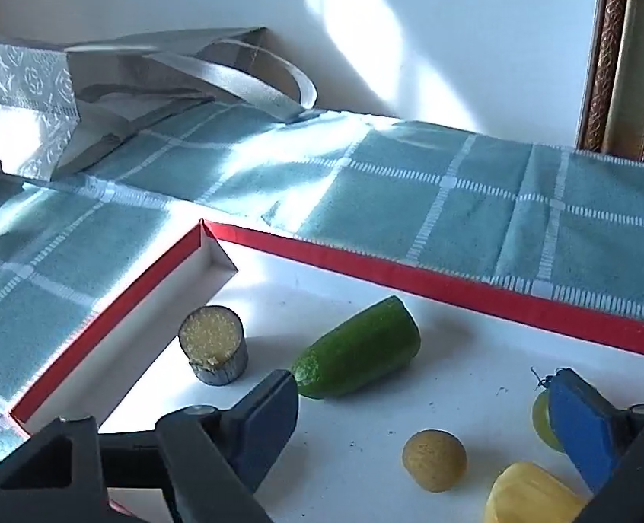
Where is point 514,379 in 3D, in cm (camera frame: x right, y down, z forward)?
(9.9, 6.3, 28.2)

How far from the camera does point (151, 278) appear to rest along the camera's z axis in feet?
1.126

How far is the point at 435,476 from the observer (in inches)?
9.12

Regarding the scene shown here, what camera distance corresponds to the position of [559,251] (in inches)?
14.35

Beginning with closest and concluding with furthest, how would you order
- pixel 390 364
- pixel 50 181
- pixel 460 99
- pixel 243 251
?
pixel 390 364
pixel 243 251
pixel 50 181
pixel 460 99

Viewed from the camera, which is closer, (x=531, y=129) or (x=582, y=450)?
(x=582, y=450)

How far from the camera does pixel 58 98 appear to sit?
473mm

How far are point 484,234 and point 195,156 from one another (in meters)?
0.270

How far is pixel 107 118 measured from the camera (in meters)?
0.550

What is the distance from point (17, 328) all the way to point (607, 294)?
0.394m

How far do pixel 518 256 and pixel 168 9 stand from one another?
0.647m

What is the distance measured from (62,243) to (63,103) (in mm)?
141

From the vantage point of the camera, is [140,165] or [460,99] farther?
[460,99]

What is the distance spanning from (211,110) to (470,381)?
0.429 meters

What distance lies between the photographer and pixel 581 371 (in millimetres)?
279

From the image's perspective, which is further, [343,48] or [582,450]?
[343,48]

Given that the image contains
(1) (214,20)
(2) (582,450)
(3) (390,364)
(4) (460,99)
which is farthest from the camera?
(1) (214,20)

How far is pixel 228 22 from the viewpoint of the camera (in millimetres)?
731

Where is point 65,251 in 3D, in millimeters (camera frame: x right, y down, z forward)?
(-202, -6, 415)

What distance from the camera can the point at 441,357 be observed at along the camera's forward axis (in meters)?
0.301

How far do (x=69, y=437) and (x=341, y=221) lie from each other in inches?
13.30

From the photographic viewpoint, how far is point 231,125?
0.552 m

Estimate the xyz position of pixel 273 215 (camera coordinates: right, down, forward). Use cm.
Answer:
(-3.7, -3.4, 42.5)
